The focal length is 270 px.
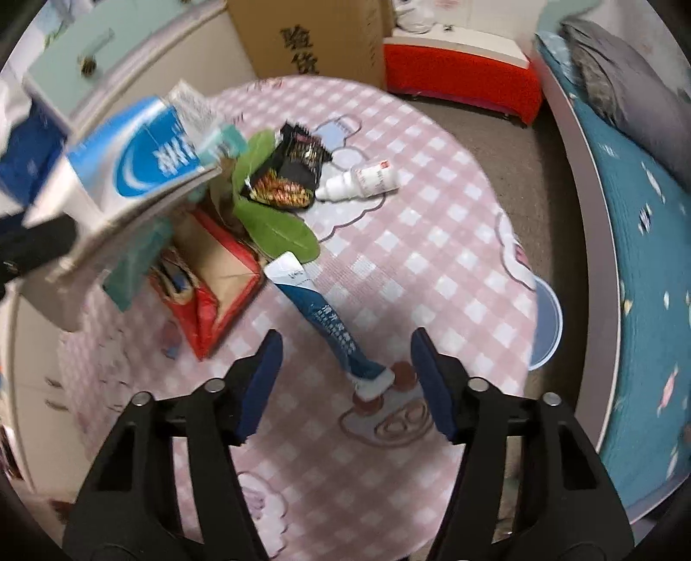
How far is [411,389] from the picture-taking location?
140mm

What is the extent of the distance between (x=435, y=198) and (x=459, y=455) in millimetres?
173

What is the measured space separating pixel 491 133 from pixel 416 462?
54.47 inches

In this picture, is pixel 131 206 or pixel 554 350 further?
pixel 554 350

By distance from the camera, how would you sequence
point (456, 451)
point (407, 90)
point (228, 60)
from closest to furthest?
point (456, 451) < point (228, 60) < point (407, 90)

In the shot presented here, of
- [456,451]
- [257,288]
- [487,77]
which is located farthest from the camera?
[487,77]

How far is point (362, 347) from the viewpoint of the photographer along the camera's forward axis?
154 millimetres

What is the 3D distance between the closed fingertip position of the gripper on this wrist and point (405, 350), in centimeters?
4.1

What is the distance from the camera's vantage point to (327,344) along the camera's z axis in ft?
0.52

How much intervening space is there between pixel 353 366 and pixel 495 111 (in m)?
1.54

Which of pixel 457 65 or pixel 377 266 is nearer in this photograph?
pixel 377 266

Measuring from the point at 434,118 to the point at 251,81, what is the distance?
874 mm

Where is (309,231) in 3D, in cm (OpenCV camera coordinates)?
(-2.6, -2.4, 18.2)

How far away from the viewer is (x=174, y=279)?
0.445 feet

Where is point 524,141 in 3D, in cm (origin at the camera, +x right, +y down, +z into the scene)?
(89.7, -63.2, 102.0)

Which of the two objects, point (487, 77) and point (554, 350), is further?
point (487, 77)

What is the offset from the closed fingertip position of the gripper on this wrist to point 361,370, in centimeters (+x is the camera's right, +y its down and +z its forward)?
(0.7, 2.1, 1.1)

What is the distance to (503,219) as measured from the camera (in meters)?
0.17

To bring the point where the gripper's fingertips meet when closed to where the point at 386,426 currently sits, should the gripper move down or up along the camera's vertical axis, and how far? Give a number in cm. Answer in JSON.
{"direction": "down", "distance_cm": 5.8}

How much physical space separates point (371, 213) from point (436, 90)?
1259 mm

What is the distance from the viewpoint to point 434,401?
0.266ft

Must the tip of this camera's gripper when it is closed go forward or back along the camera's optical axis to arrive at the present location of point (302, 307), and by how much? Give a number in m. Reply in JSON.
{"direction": "forward", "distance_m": 0.027}

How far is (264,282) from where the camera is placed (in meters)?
0.18

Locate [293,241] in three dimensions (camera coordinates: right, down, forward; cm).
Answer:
(-3.6, -1.6, 17.5)

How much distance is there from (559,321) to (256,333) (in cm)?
70.3

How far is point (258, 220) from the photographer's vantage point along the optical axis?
17.0 centimetres

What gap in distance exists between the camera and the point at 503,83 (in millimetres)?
850
